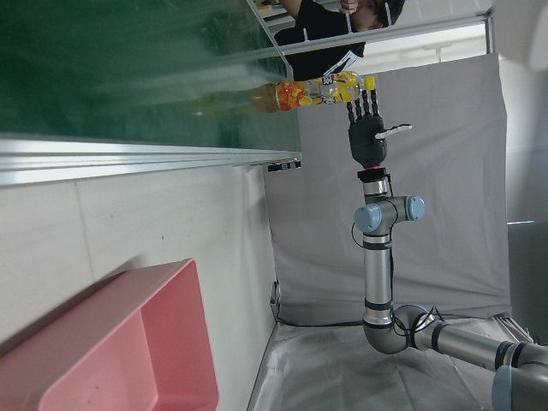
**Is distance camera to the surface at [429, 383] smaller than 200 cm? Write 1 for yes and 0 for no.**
1

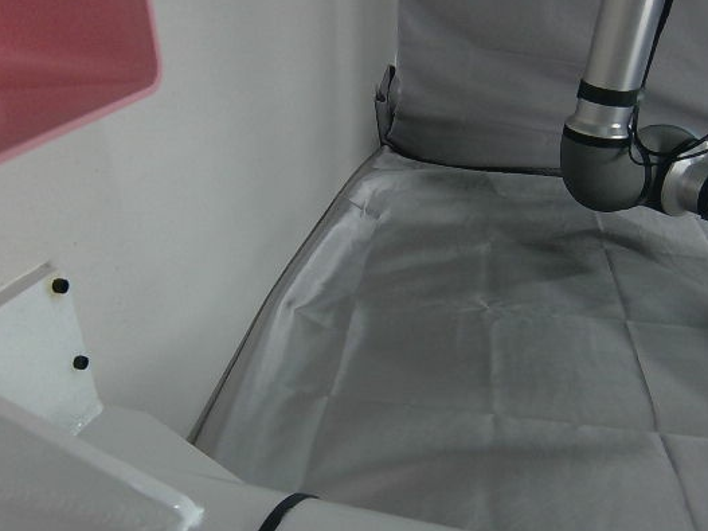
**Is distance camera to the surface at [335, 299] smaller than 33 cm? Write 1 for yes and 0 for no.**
0

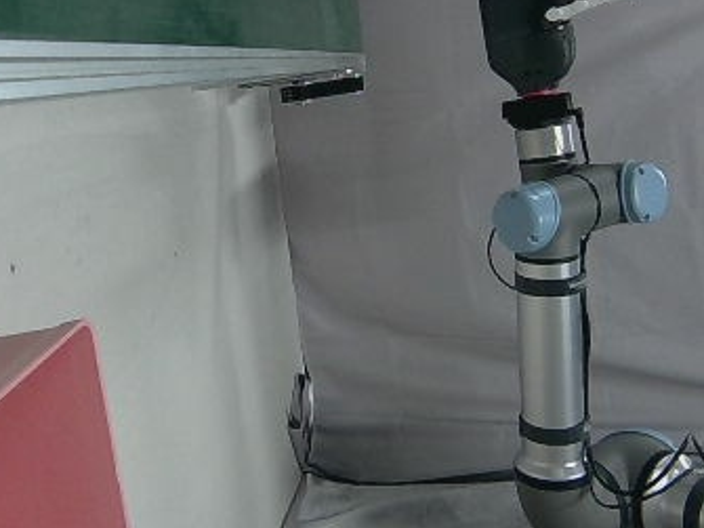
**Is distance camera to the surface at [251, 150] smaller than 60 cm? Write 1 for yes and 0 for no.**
0

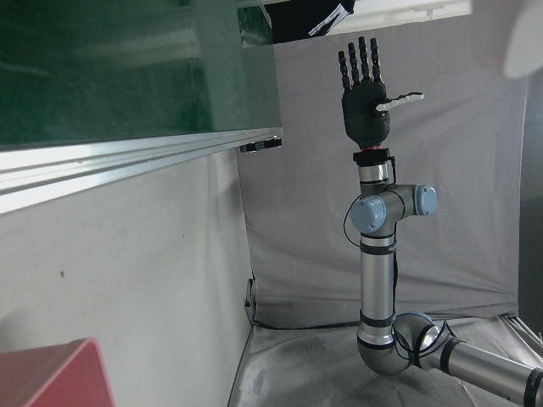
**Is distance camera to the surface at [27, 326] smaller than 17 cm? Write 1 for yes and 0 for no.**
0

